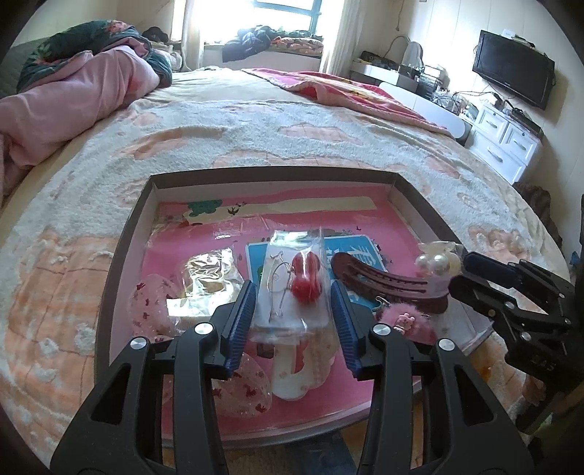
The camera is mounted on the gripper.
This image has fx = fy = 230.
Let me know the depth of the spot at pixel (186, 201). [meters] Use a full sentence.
The estimated depth of the spot at pixel (186, 201) from the camera is 0.222 m.
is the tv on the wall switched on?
no, its screen is dark.
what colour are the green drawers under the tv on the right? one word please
white
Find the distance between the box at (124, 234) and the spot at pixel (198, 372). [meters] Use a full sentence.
The distance from the box at (124, 234) to the spot at pixel (198, 372) is 0.135 m.
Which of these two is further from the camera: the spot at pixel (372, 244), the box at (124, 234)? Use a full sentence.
Between the spot at pixel (372, 244) and the box at (124, 234), the one lying at greater depth is the spot at pixel (372, 244).
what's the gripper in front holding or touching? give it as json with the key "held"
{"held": "clear plastic bag with something red inside"}
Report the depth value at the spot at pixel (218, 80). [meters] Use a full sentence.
The camera sees the spot at pixel (218, 80) at a depth of 0.809 m.
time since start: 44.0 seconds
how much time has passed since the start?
it's been 44.0 seconds since the start.
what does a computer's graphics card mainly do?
renders images for the display
